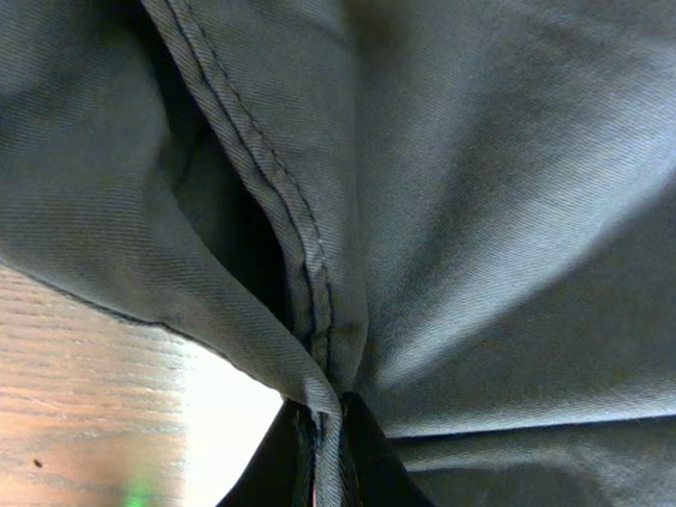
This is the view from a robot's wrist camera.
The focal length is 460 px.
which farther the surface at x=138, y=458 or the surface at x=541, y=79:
The surface at x=138, y=458.
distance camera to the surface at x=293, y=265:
4.1 inches.
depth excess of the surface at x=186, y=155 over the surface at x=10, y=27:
1.0 inches.
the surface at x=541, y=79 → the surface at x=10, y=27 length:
4.7 inches.
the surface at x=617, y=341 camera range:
5.6 inches.
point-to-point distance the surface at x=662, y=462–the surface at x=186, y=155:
7.2 inches.
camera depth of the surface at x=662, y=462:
6.2 inches.
